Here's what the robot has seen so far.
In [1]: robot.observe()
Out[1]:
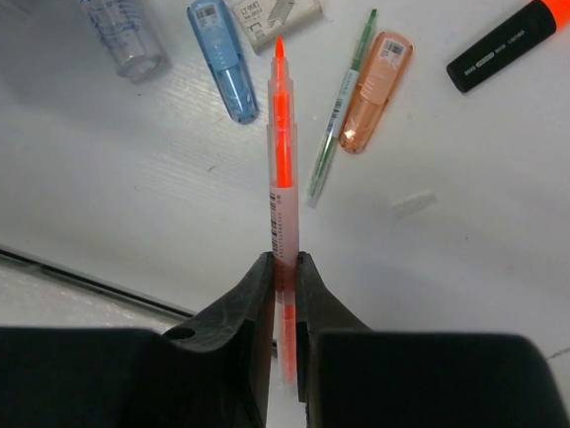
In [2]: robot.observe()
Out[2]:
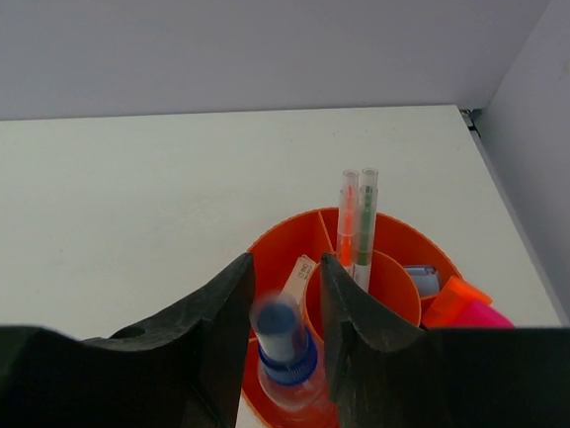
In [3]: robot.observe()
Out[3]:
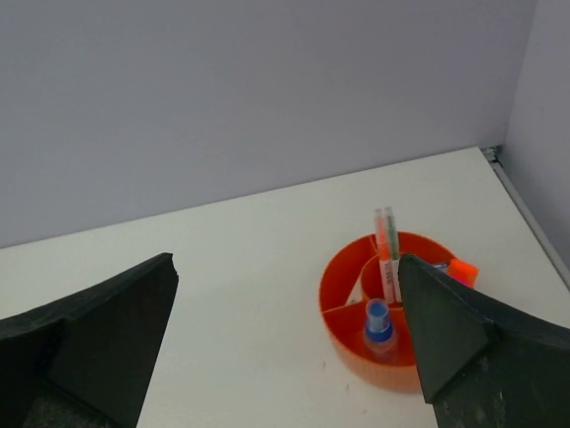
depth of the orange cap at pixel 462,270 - 35 centimeters
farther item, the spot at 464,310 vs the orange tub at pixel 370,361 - The orange tub at pixel 370,361
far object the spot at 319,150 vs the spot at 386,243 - The spot at 319,150
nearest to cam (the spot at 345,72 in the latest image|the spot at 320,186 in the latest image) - The spot at 345,72 in the latest image
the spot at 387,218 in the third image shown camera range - 36 centimeters
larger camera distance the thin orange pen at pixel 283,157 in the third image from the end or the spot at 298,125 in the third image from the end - The spot at 298,125 in the third image from the end
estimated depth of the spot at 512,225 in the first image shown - 29 centimeters
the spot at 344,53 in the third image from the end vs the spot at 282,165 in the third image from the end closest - The spot at 282,165 in the third image from the end
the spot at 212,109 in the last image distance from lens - 52 centimeters
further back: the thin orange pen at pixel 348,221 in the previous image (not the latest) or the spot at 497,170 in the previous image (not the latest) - The spot at 497,170 in the previous image (not the latest)
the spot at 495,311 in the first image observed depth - 30 centimeters
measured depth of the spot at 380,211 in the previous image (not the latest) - 37 centimeters
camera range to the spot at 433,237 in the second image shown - 36 centimeters
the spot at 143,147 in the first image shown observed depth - 28 centimeters
